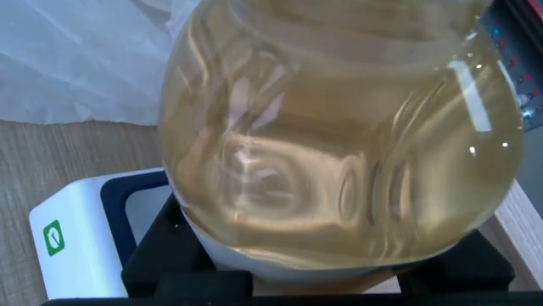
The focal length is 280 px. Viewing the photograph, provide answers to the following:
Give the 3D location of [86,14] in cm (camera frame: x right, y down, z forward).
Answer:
(-13.5, -10.1, 20.1)

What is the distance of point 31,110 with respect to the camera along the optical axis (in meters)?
0.198

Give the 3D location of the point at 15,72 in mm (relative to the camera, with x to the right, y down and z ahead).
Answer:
(-176, -55, 190)

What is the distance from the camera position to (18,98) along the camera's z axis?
0.629ft

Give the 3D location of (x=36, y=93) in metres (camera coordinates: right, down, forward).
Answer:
(-0.171, -0.042, 0.200)

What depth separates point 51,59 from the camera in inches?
8.01

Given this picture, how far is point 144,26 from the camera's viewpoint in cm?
23.7

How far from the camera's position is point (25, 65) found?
193 millimetres

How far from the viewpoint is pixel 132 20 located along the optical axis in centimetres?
22.8

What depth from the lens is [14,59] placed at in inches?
7.38

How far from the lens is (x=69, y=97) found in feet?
0.721

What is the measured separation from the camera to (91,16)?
0.672ft
